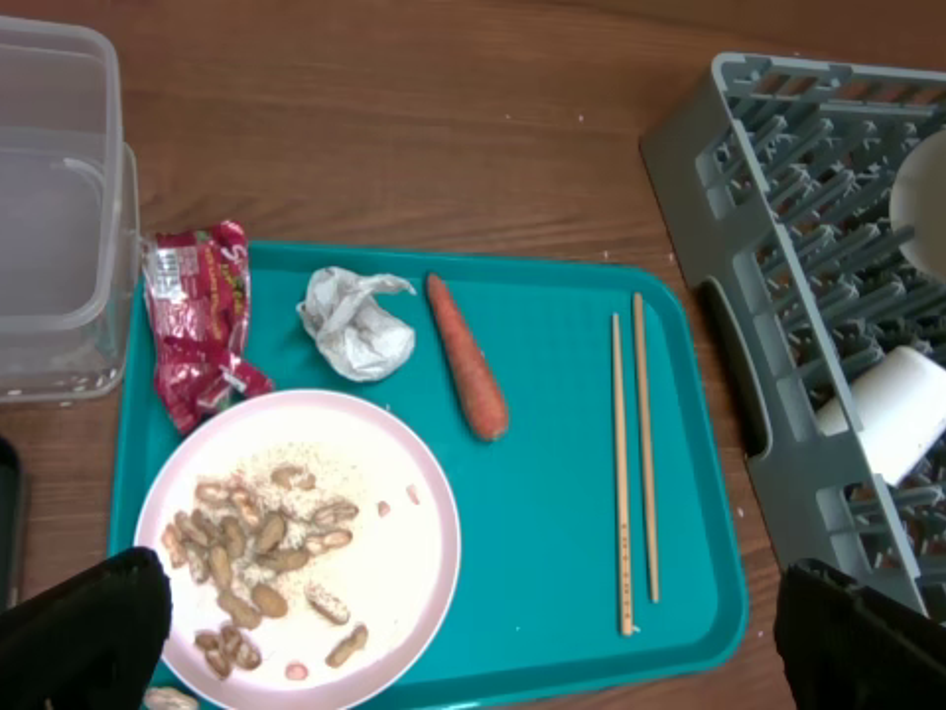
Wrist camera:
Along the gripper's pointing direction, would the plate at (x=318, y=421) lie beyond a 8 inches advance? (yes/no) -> yes
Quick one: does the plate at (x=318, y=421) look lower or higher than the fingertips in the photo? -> higher
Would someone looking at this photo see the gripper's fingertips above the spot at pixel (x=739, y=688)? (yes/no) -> yes
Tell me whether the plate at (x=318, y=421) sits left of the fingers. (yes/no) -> yes
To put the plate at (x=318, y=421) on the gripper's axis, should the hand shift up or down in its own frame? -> down
